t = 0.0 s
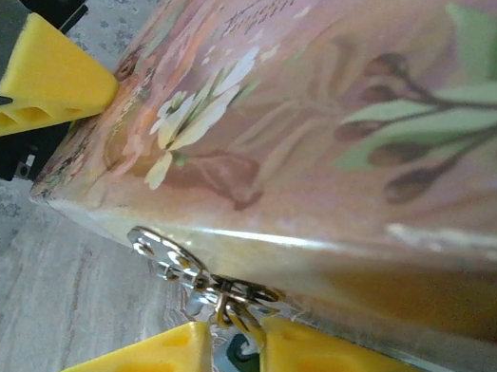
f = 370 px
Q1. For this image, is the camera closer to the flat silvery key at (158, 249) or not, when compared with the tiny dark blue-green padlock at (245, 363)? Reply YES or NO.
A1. YES.

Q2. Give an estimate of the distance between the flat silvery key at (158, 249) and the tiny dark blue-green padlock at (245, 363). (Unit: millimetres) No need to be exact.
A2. 53

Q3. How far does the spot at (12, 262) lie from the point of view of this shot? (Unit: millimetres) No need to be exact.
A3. 486

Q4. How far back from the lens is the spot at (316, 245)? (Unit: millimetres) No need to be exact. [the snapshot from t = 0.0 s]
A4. 33

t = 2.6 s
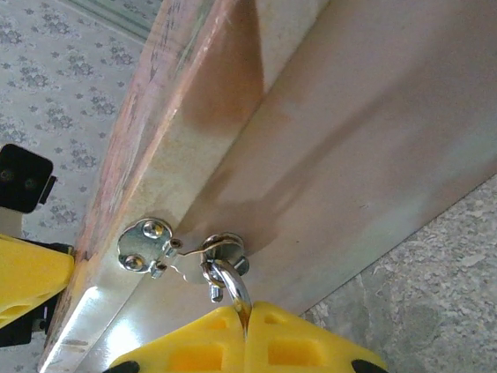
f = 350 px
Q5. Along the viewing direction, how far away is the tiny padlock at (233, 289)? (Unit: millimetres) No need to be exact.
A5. 87

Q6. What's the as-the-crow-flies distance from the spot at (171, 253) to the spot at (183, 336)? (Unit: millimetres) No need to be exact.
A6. 23

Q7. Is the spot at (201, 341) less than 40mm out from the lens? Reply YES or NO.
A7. NO.

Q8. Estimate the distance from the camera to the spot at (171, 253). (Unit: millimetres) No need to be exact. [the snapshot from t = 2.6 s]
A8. 89

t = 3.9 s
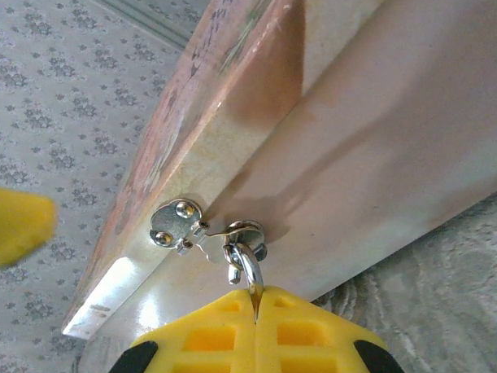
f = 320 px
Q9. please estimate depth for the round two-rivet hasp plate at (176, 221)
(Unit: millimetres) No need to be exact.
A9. 91

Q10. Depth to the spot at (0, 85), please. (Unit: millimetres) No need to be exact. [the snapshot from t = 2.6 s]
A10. 618

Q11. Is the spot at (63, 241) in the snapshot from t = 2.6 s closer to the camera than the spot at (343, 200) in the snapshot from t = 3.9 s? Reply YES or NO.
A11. NO.

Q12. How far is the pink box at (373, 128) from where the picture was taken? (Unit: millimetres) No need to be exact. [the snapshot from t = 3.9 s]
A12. 78

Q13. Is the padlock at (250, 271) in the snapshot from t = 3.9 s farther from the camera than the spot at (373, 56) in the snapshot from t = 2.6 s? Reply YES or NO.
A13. YES.

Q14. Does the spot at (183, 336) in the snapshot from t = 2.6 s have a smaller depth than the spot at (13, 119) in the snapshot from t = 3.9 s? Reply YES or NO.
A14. YES.

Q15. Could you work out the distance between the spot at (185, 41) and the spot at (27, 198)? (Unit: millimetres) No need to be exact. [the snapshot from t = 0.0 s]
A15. 626

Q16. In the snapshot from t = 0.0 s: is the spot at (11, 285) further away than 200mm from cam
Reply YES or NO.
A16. YES.

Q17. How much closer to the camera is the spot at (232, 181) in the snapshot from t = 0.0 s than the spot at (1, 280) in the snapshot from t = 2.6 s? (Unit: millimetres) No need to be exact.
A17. 107

